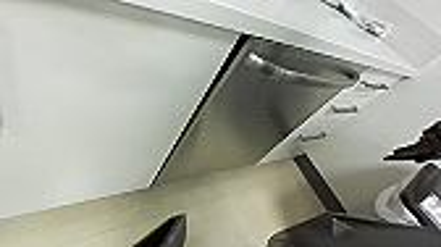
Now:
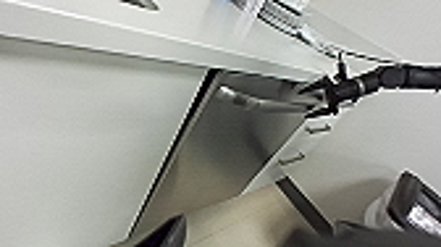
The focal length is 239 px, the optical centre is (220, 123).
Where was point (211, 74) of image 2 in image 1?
[242, 40]
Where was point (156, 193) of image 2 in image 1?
[178, 149]
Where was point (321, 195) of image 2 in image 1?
[337, 176]
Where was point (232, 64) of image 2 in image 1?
[263, 31]
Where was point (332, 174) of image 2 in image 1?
[351, 156]
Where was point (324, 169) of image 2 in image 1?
[343, 150]
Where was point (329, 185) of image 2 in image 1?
[346, 166]
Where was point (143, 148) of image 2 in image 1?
[170, 106]
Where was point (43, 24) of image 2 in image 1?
out of view
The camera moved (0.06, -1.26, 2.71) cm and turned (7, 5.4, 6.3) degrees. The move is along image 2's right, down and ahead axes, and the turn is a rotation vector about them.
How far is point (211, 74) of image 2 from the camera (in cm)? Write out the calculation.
In image 1: (242, 40)
Lens distortion: small
Without the rotation = (242, 40) rotated by (-7, -5.4, -6.3) degrees = (212, 71)
Parallax in y = 71 − 74 = -3 px, too small to triangulate
Depth by eye ≈ 50.1 cm
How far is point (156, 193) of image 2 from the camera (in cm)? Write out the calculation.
In image 1: (178, 149)
Lens distortion: small
Without the rotation = (178, 149) rotated by (-7, -5.4, -6.3) degrees = (158, 186)
Parallax in y = 186 − 193 = -7 px, too small to triangulate
Depth by eye ≈ 74.6 cm
